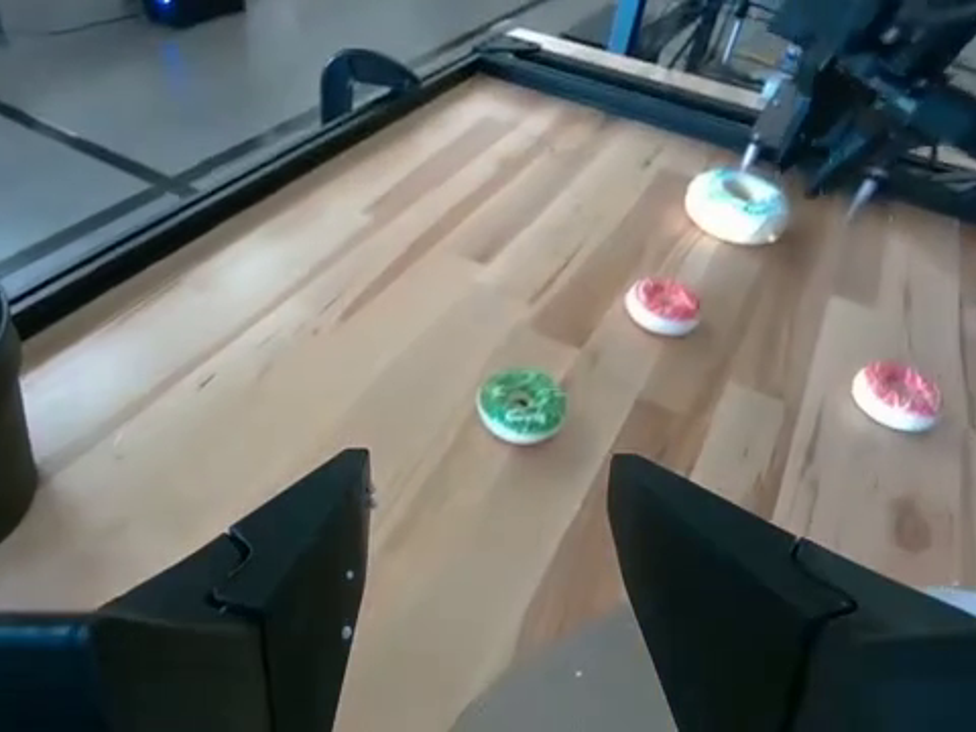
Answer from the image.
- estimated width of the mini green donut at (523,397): 0.048 m
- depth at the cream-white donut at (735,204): 0.524 m
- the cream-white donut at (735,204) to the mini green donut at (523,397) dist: 0.291 m
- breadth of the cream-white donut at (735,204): 0.077 m
